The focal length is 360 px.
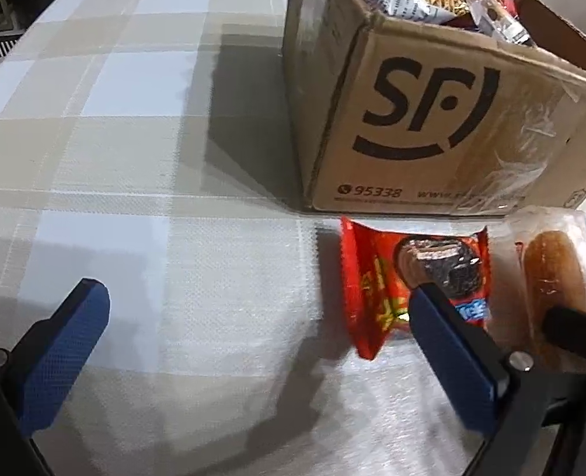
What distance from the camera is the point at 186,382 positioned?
14.7 centimetres

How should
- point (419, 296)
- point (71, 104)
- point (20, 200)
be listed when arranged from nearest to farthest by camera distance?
point (419, 296) → point (20, 200) → point (71, 104)

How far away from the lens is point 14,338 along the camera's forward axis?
0.137 metres

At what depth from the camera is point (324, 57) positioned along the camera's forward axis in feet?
0.482

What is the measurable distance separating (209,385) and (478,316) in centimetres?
12.9

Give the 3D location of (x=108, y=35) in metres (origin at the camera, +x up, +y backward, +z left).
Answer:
(0.191, -0.273, 0.177)

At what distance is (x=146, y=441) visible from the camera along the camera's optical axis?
5.08 inches

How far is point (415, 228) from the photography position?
0.206m

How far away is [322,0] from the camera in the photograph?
14.4 centimetres

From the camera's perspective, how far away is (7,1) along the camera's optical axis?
1.011 m

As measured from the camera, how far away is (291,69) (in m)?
0.230

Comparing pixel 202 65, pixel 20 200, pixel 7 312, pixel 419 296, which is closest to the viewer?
pixel 419 296

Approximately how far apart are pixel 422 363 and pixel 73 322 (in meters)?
0.155

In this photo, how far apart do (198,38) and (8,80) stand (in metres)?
0.187

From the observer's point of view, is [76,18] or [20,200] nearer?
[20,200]

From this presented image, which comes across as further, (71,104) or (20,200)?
(71,104)

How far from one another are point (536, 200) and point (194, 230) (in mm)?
218

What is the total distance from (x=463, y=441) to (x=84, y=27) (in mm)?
457

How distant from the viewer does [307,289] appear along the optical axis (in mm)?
180

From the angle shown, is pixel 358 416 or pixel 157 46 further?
pixel 157 46

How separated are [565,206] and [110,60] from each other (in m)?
0.390

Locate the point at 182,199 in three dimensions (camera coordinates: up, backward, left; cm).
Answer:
(2.1, -19.5, 6.2)

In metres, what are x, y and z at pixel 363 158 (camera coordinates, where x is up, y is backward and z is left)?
(0.036, -0.162, -0.033)
